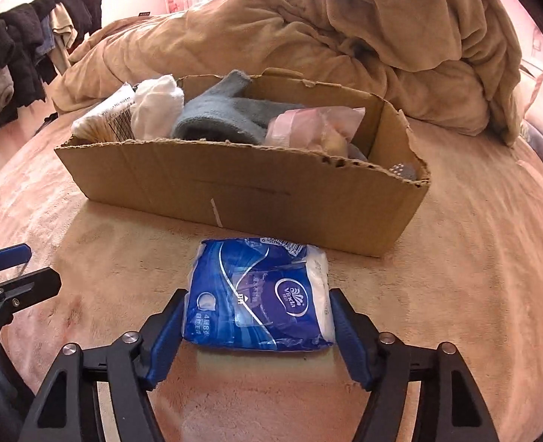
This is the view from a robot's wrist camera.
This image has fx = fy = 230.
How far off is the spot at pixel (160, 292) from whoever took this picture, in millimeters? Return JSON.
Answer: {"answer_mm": 122}
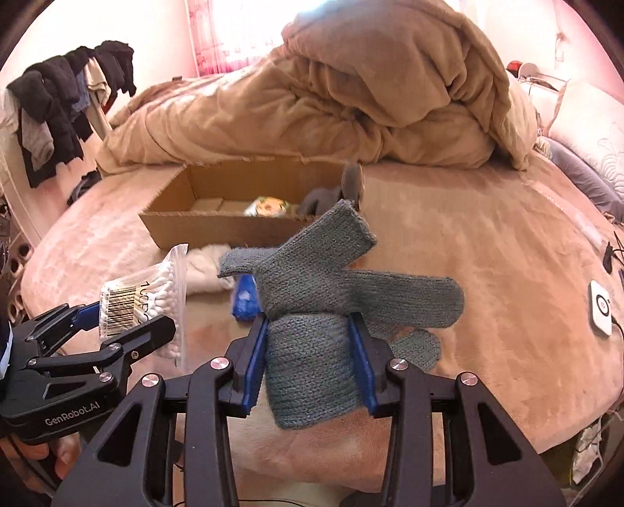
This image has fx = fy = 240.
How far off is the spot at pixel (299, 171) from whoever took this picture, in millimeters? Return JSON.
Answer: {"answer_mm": 299}
